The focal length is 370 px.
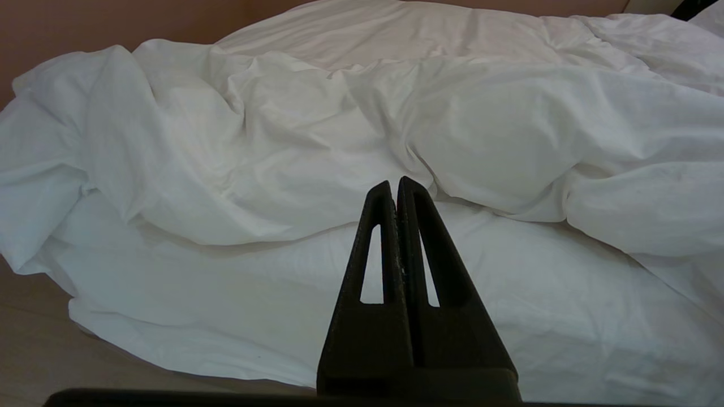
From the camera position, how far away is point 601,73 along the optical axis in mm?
459

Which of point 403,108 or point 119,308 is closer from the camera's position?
point 403,108

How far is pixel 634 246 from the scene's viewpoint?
1.457 ft

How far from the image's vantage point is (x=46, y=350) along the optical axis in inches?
37.48

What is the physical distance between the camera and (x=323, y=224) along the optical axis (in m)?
0.49

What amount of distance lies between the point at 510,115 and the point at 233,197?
0.35 m

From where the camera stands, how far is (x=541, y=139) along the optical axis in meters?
0.46

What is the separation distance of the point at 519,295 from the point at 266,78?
447mm

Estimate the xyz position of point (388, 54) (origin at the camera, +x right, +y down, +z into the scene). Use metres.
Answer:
(0.072, -0.424, 1.013)

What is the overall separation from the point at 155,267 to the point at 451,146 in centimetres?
46.8

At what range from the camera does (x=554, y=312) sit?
1.472 ft

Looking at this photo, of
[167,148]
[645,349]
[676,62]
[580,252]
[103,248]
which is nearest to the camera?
[167,148]

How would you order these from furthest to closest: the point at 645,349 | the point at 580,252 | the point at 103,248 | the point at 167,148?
the point at 103,248, the point at 580,252, the point at 645,349, the point at 167,148

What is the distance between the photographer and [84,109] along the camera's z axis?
1.746 ft

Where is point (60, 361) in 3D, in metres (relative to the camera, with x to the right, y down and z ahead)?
(-0.767, 0.387, 0.932)

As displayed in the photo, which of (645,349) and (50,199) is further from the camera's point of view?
(50,199)

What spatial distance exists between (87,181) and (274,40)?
0.68 m

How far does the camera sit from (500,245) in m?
0.50

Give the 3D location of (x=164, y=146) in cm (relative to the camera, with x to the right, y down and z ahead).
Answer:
(-20.9, -6.7, 38.9)

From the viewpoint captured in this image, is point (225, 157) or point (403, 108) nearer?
point (225, 157)

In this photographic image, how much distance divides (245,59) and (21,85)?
53.6 centimetres

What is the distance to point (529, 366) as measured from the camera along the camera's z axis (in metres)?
0.47

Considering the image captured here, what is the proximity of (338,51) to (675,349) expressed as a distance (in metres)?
0.94
